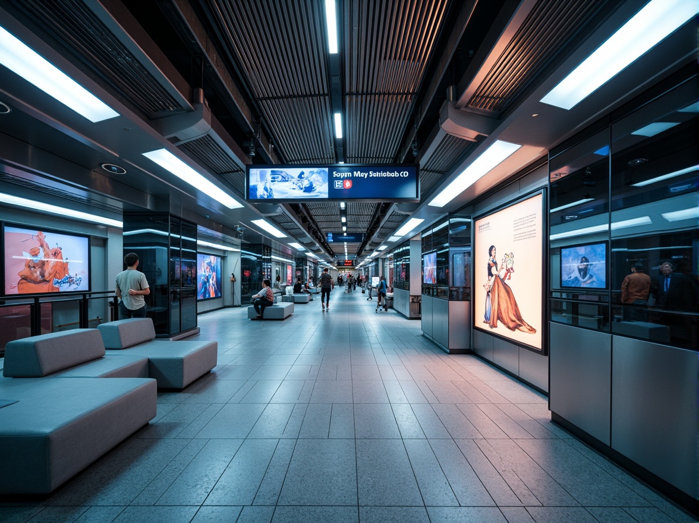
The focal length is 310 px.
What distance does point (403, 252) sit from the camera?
12.5m

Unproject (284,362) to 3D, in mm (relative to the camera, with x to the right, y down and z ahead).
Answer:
(-1158, 1793, 5523)

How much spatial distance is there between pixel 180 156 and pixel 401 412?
4161mm

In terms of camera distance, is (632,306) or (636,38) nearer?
(636,38)

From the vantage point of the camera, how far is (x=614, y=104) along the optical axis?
256cm

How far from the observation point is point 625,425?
2.44m

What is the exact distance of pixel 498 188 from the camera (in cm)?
513

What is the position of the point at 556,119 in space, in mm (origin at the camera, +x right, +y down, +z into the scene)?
(1867, -1287, 2805)

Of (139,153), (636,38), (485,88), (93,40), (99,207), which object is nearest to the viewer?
(636,38)

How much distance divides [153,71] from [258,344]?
5.61m

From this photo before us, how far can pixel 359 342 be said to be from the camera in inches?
290

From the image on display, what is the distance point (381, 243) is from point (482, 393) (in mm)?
10727

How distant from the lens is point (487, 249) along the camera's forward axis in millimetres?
5641

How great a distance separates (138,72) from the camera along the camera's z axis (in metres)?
2.72

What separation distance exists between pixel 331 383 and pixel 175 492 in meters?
2.47

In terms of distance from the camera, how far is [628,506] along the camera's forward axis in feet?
6.78

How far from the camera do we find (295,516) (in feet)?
6.31

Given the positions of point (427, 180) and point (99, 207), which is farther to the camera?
point (99, 207)

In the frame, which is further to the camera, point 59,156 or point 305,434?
point 59,156

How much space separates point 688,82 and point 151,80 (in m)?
4.17

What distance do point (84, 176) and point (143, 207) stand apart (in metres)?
1.76

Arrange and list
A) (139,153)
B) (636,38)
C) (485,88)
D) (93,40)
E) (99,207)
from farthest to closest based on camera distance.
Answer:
(99,207) > (139,153) > (485,88) > (93,40) > (636,38)

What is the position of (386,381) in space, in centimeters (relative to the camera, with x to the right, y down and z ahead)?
(54, 175, 453)
